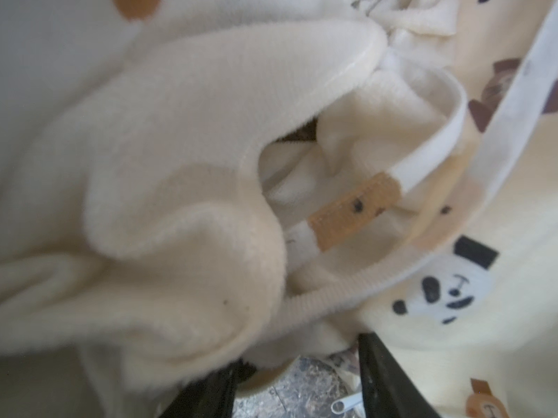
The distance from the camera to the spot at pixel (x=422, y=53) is 87mm.
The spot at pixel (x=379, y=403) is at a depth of 72mm.
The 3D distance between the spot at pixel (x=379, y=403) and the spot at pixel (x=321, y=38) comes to 109mm.
